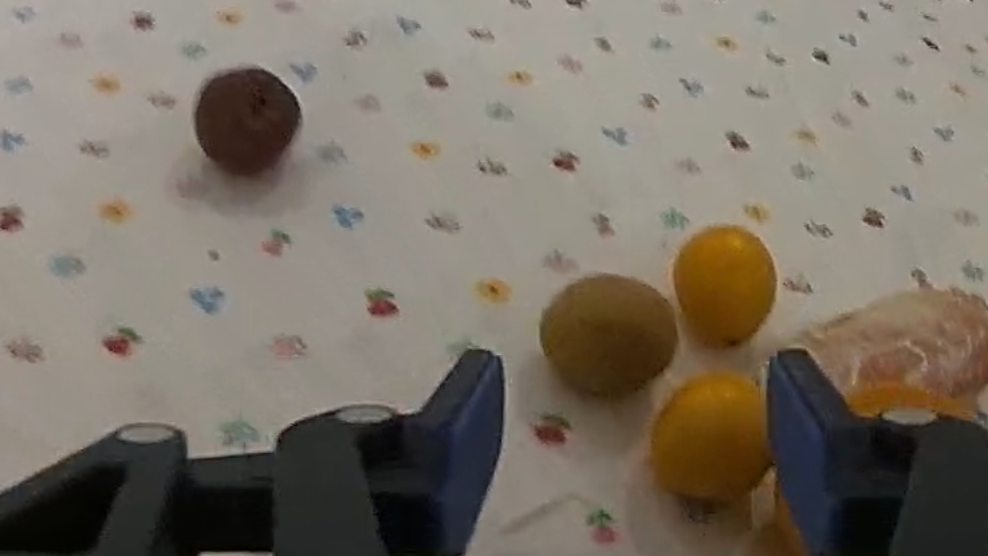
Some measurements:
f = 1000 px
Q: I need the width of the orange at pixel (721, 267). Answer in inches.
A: 0.9 inches
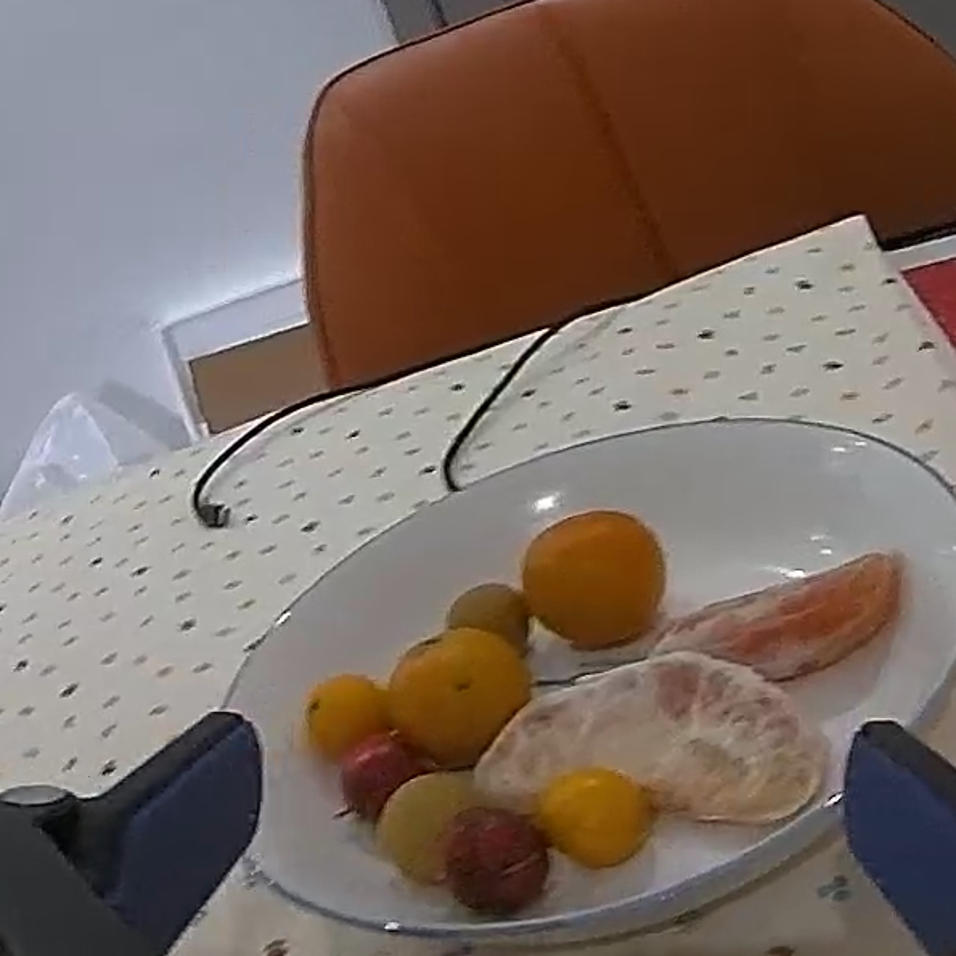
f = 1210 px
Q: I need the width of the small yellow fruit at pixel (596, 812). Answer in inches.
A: 1.0 inches
